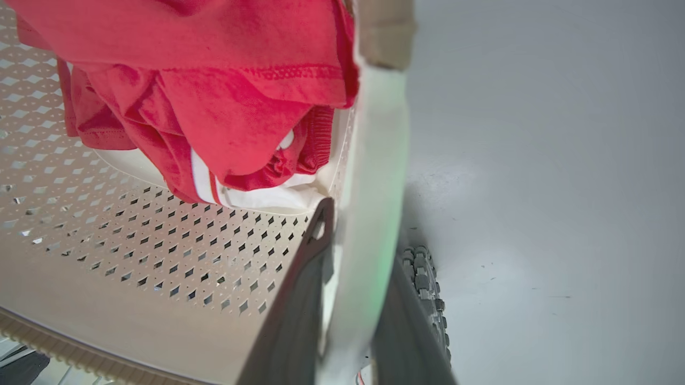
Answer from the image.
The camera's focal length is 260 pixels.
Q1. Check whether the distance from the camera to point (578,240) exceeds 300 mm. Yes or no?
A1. Yes.

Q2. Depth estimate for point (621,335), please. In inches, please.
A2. 20.6

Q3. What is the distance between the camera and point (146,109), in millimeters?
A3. 154

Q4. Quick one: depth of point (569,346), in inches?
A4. 22.6

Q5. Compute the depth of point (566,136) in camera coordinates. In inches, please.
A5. 13.9

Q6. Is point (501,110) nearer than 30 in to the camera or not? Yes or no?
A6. Yes.

